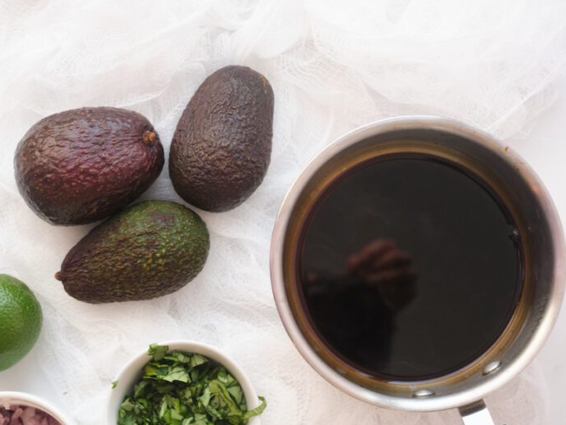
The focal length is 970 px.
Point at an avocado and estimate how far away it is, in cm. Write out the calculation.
Location: (136, 254)
Edge pixels: (60, 281), (206, 229)
Apparent size = √((206 − 60)² + (281 − 229)²) = 155 px
Actual size ≈ 9.1 cm
Depth = focal length × actual size / apparent size = 970 × 9.1 / 155 = 56.9 cm
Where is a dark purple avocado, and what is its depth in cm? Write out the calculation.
Location: (87, 164)
Edge pixels: (18, 183), (160, 142)
Apparent size = √((160 − 18)² + (183 − 142)²) = 148 px
Actual size ≈ 8.6 cm
Depth = focal length × actual size / apparent size = 970 × 8.6 / 148 = 56.4 cm
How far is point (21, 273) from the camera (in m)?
0.609
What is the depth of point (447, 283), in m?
0.563
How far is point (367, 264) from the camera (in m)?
0.564
